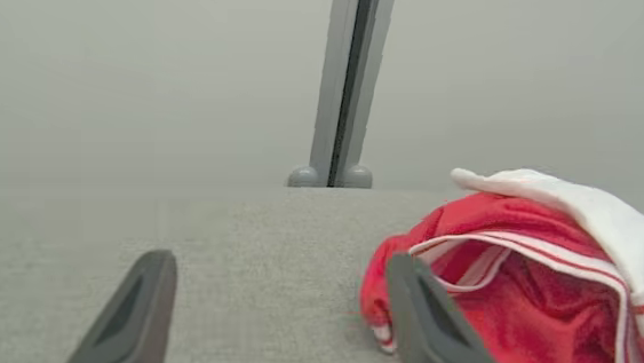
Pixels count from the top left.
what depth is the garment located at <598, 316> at around 21.7 centimetres
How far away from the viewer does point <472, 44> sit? around 71.2 centimetres
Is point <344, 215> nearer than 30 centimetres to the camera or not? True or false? false
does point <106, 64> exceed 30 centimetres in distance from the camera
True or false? true
